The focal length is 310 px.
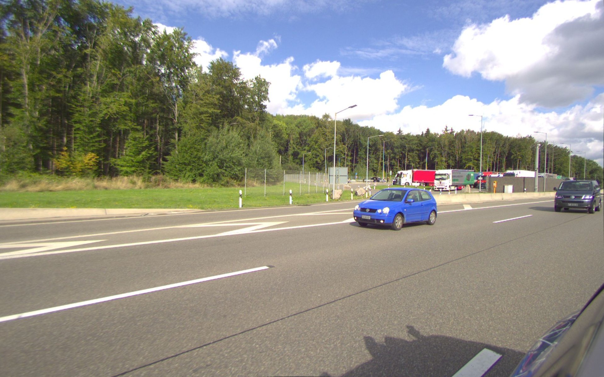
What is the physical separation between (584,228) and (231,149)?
132ft

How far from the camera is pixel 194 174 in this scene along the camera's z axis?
36.7 meters

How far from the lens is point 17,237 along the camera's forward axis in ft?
28.1

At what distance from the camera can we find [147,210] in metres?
15.6

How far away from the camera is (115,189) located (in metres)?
27.4

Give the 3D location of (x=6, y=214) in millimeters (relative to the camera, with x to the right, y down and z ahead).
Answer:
(-10988, 1086, 11761)

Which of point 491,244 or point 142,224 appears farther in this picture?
point 142,224

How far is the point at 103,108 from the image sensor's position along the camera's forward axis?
3630 cm

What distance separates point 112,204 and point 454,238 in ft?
57.4

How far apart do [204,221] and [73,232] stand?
4251 millimetres

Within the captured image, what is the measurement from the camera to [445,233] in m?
9.65

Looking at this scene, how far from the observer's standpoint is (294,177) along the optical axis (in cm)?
3117

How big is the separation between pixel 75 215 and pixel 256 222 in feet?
25.9

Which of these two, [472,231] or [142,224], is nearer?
[472,231]

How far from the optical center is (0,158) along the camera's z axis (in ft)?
89.0

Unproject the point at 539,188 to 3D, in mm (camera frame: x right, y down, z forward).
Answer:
(40834, 640, 52788)

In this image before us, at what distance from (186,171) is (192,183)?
1.69m

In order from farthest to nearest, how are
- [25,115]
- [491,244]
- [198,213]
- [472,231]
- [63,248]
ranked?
[25,115]
[198,213]
[472,231]
[491,244]
[63,248]

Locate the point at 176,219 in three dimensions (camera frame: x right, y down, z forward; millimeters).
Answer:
(-5155, 1401, 13212)

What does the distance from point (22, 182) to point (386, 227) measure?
27037 millimetres

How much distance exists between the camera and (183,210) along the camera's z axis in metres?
16.7

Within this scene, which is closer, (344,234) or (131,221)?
(344,234)

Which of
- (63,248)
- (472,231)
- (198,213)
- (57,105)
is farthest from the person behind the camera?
(57,105)
